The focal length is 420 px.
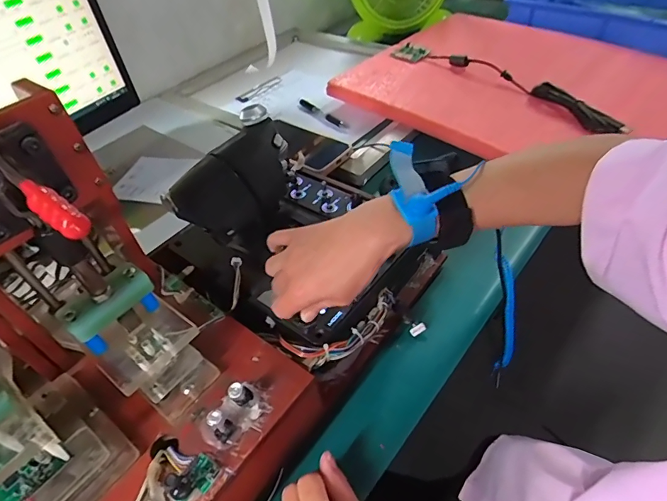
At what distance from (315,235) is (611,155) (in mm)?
217

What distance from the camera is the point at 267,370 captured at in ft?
1.104

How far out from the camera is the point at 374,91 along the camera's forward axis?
717mm

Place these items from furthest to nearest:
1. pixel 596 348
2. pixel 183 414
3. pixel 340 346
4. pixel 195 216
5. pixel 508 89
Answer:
pixel 596 348 > pixel 508 89 > pixel 195 216 > pixel 340 346 > pixel 183 414

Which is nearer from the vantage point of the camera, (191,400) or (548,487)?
(191,400)

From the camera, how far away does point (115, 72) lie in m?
0.644

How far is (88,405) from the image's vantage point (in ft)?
1.051

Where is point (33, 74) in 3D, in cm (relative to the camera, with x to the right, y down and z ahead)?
(-39.6, -23.3, 55.5)

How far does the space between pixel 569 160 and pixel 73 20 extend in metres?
0.639

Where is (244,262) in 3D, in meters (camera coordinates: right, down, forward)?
(-0.092, 0.013, 0.431)

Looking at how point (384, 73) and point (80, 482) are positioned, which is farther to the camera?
point (384, 73)

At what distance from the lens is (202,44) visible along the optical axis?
39.78 inches

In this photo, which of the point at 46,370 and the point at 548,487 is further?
the point at 548,487

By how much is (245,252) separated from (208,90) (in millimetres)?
540

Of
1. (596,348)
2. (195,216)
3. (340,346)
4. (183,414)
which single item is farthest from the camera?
(596,348)

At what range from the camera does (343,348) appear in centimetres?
35.8

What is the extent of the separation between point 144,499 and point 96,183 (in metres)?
0.218

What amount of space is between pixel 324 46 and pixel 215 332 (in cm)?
85.1

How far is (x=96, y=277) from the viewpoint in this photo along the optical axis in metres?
0.283

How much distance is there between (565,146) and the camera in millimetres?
321

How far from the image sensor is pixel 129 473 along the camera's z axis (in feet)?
0.966

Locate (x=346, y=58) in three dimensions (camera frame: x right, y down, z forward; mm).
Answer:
(30, -450, 988)

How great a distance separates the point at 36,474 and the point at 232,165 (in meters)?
0.290
